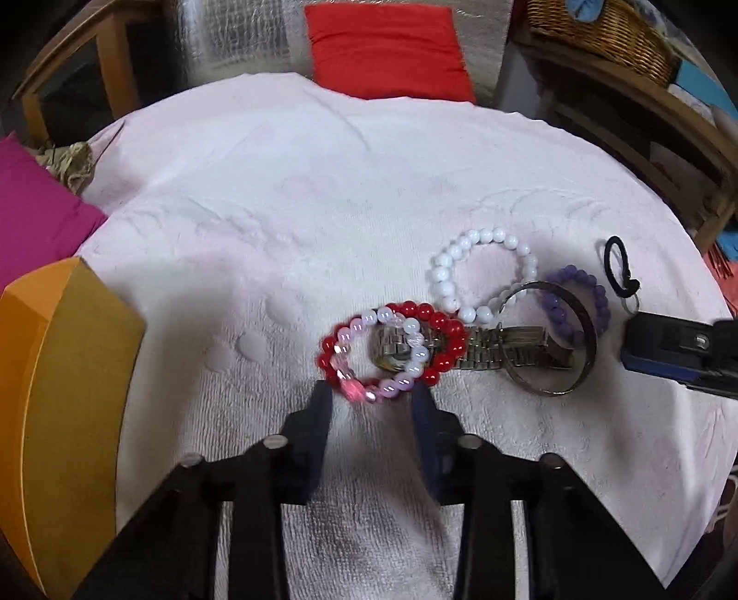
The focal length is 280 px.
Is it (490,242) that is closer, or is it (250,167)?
(490,242)

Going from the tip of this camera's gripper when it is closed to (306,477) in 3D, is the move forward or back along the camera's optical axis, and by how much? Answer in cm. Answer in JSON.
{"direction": "back", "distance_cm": 5.8}

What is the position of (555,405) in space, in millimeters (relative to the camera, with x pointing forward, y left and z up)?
(114, -92, -43)

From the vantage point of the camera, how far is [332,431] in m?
0.11

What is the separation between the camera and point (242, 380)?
12.2cm

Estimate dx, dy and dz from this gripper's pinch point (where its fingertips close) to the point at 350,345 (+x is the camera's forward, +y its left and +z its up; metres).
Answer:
(0.006, 0.009, 0.021)

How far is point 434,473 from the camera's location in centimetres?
7.4

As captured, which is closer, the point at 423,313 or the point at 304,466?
the point at 304,466

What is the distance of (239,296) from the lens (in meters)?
0.15

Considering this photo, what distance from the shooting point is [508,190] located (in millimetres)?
203

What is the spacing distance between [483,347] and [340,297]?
0.256 ft

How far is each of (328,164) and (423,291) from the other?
15.9cm

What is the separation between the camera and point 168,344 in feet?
0.42

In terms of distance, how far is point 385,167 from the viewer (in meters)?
0.22

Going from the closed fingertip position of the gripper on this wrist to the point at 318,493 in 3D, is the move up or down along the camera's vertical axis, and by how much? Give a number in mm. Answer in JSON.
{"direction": "down", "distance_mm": 35}

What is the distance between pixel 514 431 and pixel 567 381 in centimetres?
4.3

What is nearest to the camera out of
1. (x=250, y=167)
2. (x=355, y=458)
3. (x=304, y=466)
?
(x=304, y=466)

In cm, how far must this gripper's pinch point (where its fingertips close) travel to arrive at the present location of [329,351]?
2.6

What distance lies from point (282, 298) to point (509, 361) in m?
0.12

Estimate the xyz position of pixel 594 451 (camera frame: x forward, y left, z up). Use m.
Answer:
(0.097, -0.114, -0.068)

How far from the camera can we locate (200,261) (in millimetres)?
158

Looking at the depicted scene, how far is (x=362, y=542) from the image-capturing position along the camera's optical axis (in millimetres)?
84

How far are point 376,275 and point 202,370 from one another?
105 millimetres

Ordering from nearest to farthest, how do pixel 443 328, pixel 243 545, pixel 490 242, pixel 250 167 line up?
pixel 243 545
pixel 443 328
pixel 490 242
pixel 250 167

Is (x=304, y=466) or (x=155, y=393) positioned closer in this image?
(x=304, y=466)

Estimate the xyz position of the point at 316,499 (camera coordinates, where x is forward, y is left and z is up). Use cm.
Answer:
(9.4, 2.0, -7.2)

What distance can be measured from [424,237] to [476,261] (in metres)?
0.04
